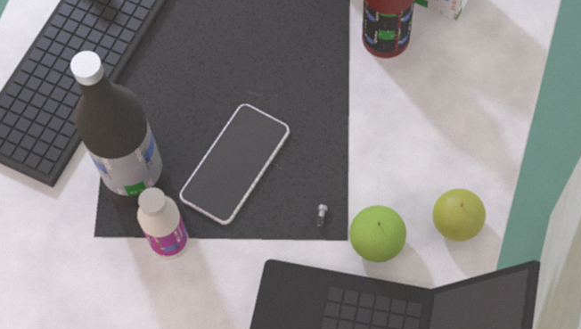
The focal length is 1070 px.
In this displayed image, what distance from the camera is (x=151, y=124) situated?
138.3 centimetres

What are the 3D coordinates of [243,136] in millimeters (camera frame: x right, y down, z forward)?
(-60, -35, 1361)

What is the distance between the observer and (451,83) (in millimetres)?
1390

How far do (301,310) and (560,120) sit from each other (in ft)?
3.670

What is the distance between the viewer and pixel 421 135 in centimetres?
136.2

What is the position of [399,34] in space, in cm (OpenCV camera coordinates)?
(13.9, -16.5, 135.8)

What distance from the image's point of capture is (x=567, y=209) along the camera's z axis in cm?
185.1

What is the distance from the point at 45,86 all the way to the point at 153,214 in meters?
0.308

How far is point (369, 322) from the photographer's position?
125.4 cm

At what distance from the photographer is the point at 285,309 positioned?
4.152 feet

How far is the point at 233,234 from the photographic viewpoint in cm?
131.7

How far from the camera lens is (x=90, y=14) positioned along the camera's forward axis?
1.433 m

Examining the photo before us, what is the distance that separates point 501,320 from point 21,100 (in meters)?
0.677

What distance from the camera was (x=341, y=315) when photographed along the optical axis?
1259 millimetres

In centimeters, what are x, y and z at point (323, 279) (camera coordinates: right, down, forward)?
(3.9, 13.8, 127.9)
